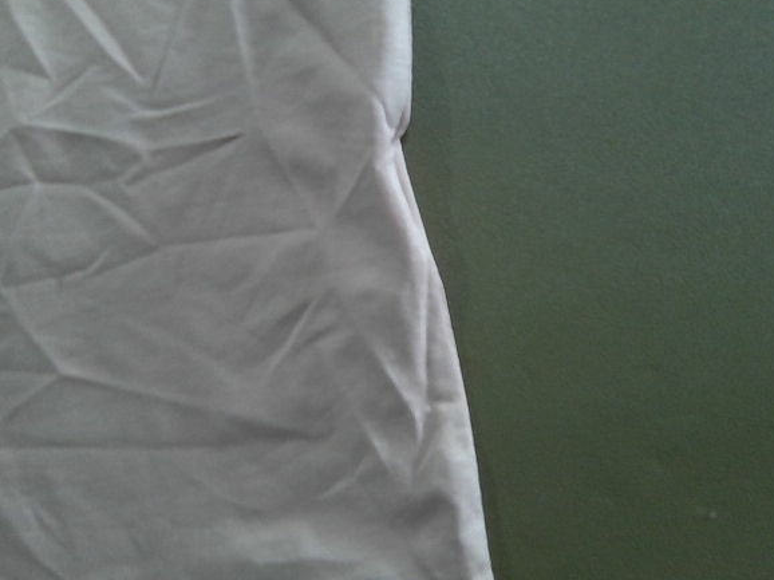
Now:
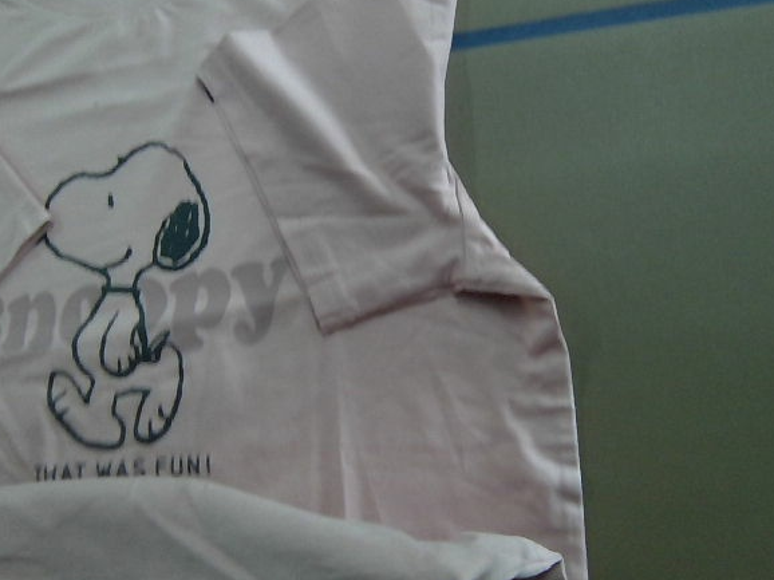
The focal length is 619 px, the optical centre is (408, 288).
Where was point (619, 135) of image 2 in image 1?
out of view
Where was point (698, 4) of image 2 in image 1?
out of view
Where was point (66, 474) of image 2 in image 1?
out of view
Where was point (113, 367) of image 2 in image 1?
out of view
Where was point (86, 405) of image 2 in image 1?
out of view
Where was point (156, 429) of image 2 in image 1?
out of view
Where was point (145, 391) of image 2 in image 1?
out of view
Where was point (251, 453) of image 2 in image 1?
out of view
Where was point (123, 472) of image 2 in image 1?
out of view
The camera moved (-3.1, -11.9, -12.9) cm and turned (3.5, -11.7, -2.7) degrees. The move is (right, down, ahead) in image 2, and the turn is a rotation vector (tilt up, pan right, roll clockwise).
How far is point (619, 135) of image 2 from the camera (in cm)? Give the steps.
Same point in image 1: out of view, so can't triangulate
Depth ≈ 30.8 cm
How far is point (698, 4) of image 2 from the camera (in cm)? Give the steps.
Same point in image 1: out of view, so can't triangulate
Depth ≈ 30.9 cm
